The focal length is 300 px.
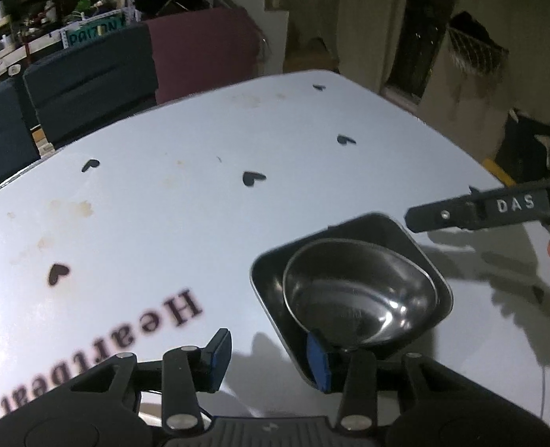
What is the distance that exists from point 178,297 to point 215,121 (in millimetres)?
267

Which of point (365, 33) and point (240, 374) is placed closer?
point (240, 374)

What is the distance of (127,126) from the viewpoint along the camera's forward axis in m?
0.384

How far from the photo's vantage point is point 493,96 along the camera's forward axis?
1.422 m

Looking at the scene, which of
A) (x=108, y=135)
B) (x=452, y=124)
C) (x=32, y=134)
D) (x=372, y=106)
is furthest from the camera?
(x=452, y=124)

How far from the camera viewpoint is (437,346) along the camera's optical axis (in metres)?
0.200

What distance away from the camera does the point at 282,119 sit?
40.4cm

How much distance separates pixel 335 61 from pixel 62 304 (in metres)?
2.889

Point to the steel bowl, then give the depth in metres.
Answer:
(357, 295), 0.172 metres

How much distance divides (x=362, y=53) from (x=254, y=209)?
2.596 m

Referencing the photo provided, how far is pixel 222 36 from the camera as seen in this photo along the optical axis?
153.1 centimetres

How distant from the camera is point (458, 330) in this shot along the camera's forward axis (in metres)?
0.210

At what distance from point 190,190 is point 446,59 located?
7.385ft

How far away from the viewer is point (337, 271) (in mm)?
172

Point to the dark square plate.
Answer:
(401,232)

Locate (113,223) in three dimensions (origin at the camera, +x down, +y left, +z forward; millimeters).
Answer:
(-4, 159, 261)

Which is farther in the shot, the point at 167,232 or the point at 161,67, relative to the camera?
the point at 161,67

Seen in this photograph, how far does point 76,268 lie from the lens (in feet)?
0.732

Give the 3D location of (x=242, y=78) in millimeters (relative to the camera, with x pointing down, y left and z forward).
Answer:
(-1007, 212, 1864)
